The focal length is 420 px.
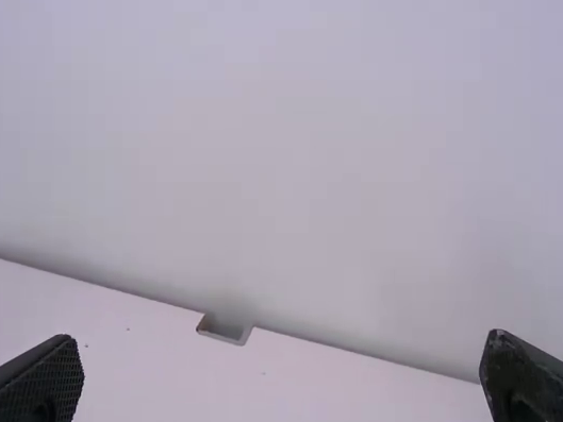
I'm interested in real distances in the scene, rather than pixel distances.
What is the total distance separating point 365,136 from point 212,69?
0.493 feet

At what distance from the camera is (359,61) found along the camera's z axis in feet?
1.086

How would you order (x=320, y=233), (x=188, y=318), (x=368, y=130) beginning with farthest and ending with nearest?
(x=188, y=318), (x=320, y=233), (x=368, y=130)

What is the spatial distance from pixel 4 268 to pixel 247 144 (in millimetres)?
442

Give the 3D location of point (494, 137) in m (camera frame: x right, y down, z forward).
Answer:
(0.167, -0.058, 0.327)

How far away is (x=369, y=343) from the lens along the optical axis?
491 mm

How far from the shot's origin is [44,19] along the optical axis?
0.405 m

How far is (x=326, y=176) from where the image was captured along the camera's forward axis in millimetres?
395

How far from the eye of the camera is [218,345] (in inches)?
19.25

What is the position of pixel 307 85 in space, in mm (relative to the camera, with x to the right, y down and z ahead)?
(22, -107, 355)

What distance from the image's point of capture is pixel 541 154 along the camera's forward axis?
1.057 ft

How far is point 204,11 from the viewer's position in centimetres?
35.0

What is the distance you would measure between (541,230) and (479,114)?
0.385 feet

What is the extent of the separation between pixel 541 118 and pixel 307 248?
24.2 centimetres

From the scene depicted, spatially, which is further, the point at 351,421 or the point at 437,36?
the point at 351,421

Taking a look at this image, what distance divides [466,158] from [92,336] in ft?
1.487

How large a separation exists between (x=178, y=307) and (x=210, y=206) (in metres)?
0.161

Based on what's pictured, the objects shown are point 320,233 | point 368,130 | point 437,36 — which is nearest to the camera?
point 437,36

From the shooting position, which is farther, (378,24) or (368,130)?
(368,130)

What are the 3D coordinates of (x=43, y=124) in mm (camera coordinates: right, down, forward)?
(-279, -101, 480)

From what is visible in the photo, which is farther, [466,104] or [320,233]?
[320,233]

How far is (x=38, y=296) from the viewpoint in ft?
1.813

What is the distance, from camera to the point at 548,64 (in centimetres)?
29.1
